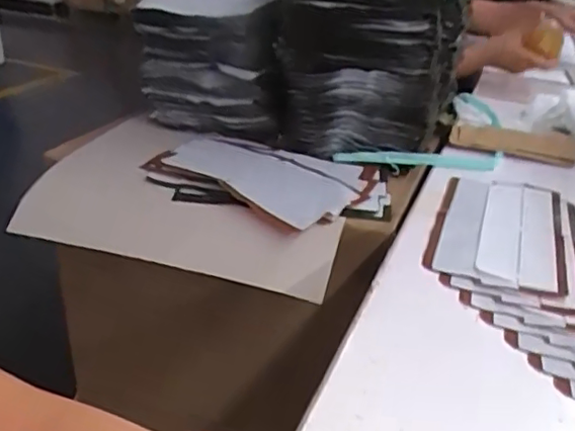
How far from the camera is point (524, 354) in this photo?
44.2 cm

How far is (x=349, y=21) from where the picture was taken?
70.5cm

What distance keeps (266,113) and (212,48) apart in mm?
111

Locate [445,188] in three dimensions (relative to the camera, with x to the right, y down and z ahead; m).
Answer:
(0.184, -0.031, 0.698)

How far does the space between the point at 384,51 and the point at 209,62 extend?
247 mm

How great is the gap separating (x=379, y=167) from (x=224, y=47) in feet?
0.83

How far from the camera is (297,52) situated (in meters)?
0.77

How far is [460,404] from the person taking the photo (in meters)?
0.43

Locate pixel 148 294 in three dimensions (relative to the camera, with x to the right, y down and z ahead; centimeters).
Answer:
(-18.7, 10.7, 83.1)

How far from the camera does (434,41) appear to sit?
66.5 centimetres

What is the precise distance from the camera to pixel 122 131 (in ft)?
2.83

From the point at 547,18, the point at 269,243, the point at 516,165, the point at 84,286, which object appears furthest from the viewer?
the point at 547,18

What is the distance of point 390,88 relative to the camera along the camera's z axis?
2.431 feet

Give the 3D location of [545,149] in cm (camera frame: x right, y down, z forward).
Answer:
(33.3, -8.6, 76.9)

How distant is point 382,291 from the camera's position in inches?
19.92

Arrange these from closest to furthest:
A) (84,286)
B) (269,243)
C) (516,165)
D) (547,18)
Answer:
(269,243) < (516,165) < (84,286) < (547,18)

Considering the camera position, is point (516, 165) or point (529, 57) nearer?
point (516, 165)

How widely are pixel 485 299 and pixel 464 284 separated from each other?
0.03 meters

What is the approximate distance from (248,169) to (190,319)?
21.2cm

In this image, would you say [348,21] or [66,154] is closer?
[348,21]

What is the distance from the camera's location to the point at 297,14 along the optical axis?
2.374ft

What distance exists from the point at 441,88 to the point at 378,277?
15.97 inches

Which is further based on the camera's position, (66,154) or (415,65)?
(66,154)
